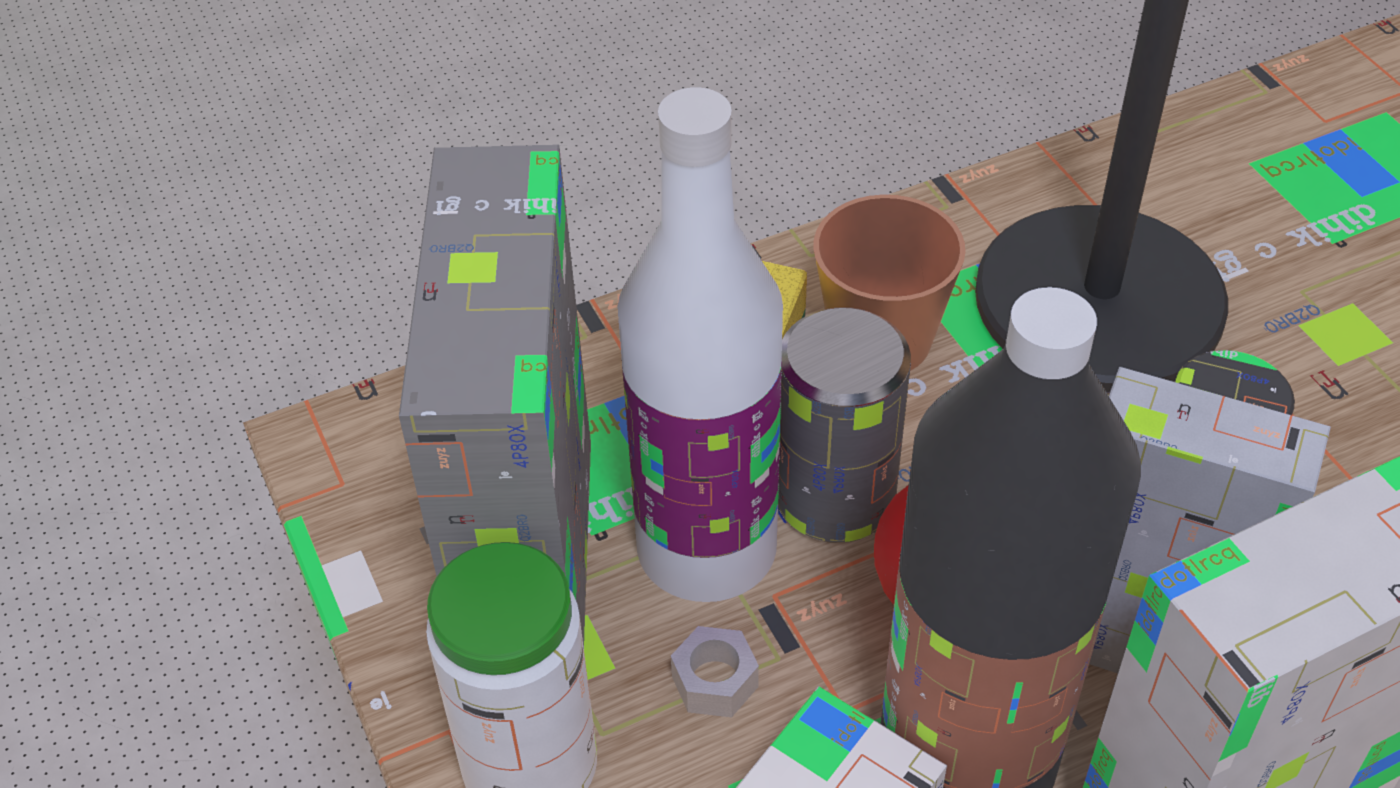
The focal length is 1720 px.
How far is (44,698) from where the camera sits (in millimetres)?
1662

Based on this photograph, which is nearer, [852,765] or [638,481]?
[852,765]

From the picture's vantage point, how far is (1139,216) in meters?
1.071

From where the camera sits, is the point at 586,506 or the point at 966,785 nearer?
the point at 966,785

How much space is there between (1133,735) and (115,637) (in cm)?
124.8

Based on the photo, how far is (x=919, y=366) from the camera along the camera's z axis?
101.1 centimetres

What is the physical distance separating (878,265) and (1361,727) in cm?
40.8

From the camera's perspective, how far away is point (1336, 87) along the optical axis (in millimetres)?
1170

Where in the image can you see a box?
(498, 362)

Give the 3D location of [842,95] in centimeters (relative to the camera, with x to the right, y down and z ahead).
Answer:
(18.5, -38.7, 223.0)

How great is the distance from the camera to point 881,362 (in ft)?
2.791

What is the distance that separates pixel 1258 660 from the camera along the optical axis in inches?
24.98

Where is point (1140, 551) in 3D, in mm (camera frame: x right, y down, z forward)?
(204, 73, 796)

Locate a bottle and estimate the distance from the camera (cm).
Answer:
(702, 371), 76.7 cm

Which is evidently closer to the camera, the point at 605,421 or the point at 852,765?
the point at 852,765

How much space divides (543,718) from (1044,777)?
9.24 inches

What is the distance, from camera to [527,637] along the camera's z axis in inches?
28.36

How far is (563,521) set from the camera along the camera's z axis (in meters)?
0.783

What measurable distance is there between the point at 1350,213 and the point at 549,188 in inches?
22.35
